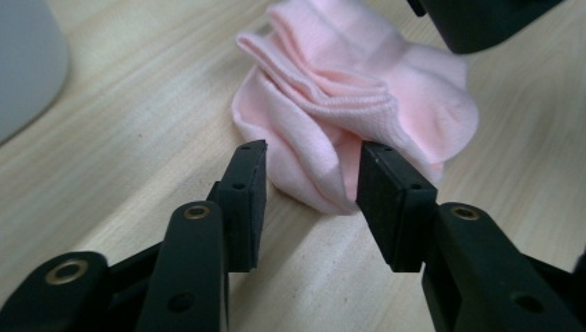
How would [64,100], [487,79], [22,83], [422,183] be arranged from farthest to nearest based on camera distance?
[487,79], [64,100], [22,83], [422,183]

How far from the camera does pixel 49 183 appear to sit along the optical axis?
10.4 cm

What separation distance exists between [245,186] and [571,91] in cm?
24.1

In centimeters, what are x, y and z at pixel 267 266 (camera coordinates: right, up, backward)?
(-1.0, -3.9, -11.6)

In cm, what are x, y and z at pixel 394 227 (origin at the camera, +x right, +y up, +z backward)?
(2.4, -1.4, -7.1)

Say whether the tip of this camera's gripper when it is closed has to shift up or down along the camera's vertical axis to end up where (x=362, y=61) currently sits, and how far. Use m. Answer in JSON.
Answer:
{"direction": "up", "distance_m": 0.042}

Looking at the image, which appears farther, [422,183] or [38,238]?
[38,238]

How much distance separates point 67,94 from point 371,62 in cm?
11.7

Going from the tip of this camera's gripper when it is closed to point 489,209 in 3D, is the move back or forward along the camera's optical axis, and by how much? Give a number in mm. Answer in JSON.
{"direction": "forward", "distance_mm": 41}

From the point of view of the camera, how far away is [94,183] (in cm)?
10.8

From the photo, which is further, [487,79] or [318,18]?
[487,79]

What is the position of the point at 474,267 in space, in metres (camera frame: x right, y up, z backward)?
(0.031, -0.017, -0.051)

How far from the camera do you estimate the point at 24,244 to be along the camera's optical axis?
0.320 feet

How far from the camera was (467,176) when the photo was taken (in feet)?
0.508

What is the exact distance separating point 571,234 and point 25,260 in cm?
24.8

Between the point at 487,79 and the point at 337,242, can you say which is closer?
the point at 337,242

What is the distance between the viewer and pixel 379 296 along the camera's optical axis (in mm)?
124

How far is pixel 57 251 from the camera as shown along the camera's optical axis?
0.326 feet

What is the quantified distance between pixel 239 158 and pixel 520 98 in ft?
0.617

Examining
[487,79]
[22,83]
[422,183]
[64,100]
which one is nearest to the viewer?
[422,183]

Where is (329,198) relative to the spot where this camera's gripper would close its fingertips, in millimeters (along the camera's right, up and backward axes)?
(3, -9, 10)

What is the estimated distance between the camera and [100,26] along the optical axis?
125mm

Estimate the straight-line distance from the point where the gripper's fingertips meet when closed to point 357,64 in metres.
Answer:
0.043

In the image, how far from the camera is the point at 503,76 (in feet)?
0.605

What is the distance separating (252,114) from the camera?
108 mm

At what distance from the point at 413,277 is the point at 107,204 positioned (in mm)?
127

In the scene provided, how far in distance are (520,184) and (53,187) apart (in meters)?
0.217
